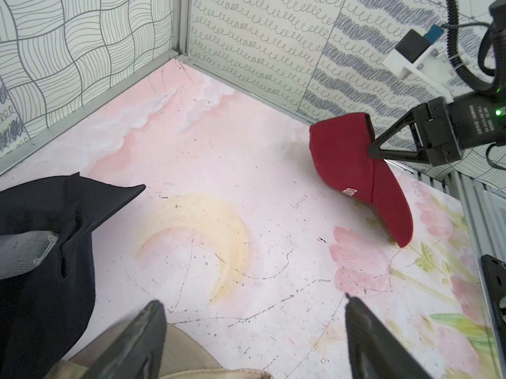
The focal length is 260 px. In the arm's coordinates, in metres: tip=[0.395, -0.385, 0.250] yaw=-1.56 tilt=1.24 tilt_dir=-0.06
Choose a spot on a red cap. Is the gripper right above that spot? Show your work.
Red cap: at (342, 136)
Where the gripper would land: (213, 374)
Error right in the image: about 0.161 m
Error up in the image: about 0.271 m
Image right, in the arm's axes = (cos(yaw), sin(yaw)) = (cos(-1.56), sin(-1.56)) = (0.011, -1.000)
Image up, in the arm's axes = (-sin(yaw), cos(yaw)) = (1.000, 0.011)
Move = error right * image right + error up * image up = 0.161 * (0.011, -1.000) + 0.271 * (1.000, 0.011) = (0.273, -0.158) m
New position = tip + move = (0.395, -0.385) + (0.273, -0.158) = (0.668, -0.543) m
Length of the move = sqrt(0.273^2 + (-0.158)^2) = 0.315 m
Lined up (within 0.02 m)? 0.315 >= 0.02, so no
